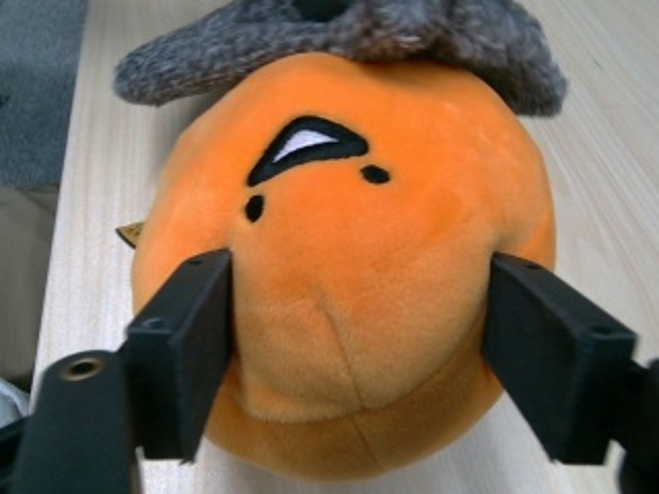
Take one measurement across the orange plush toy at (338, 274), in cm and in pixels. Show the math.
Physical span ≈ 9.7 cm
Edges: (272, 468), (411, 63)
Apparent span = √((411 - 272)² + (468 - 63)²) = 428 px
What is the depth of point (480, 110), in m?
0.104
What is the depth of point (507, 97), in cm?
13.5
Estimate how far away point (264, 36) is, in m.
0.141
